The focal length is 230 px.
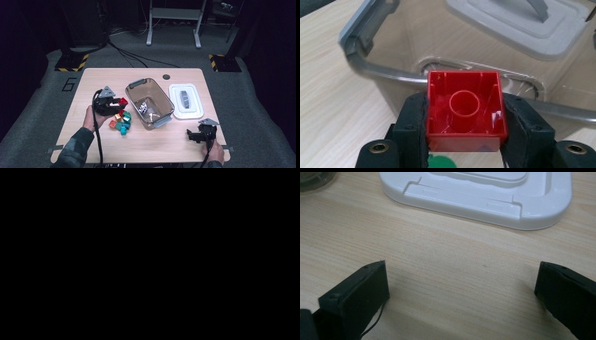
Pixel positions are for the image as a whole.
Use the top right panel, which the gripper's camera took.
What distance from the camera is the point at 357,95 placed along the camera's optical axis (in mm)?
322

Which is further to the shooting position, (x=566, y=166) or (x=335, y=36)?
(x=335, y=36)

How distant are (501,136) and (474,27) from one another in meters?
0.244

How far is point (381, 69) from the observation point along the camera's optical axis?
183 millimetres

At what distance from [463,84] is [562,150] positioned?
0.190 feet

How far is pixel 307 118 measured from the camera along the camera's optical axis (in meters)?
0.299

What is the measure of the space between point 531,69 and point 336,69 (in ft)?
0.975

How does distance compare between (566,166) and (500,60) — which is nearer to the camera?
(566,166)

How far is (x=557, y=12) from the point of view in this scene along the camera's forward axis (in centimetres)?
26.7

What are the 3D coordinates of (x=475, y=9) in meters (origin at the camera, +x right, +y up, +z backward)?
(0.034, 0.092, -0.292)

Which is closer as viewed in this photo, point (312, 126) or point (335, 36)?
point (312, 126)

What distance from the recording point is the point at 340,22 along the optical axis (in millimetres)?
417

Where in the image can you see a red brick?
[464, 110]

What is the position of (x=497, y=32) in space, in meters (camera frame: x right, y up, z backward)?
(0.066, 0.068, -0.311)

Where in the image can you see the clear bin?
(495,47)

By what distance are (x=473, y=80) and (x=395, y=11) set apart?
191 mm

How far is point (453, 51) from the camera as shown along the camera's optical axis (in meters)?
0.359

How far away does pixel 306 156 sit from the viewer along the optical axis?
26.8cm

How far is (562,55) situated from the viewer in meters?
0.301
